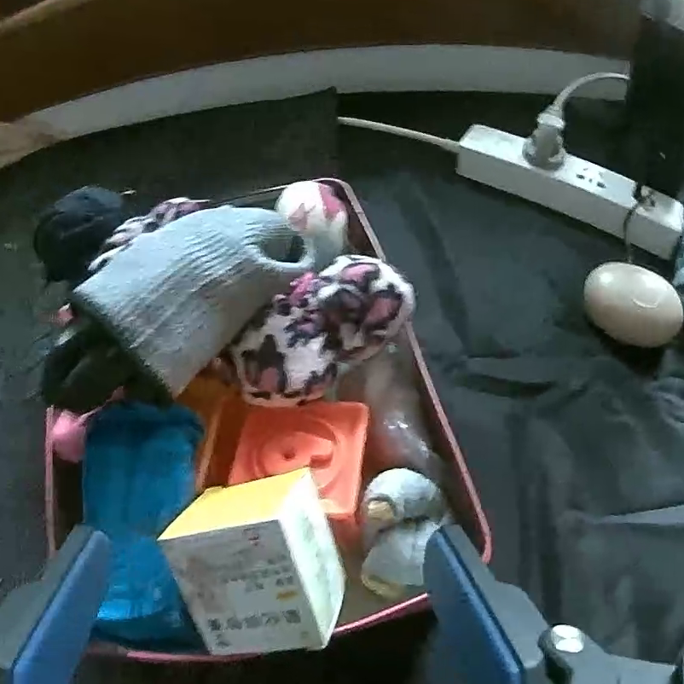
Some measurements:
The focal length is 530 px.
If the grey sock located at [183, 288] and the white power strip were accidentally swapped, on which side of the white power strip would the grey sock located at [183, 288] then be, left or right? Right.
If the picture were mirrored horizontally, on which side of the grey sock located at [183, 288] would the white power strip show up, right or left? Left.
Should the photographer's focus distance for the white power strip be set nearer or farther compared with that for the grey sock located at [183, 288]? Farther.
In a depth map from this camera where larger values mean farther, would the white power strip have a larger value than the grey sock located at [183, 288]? Yes.
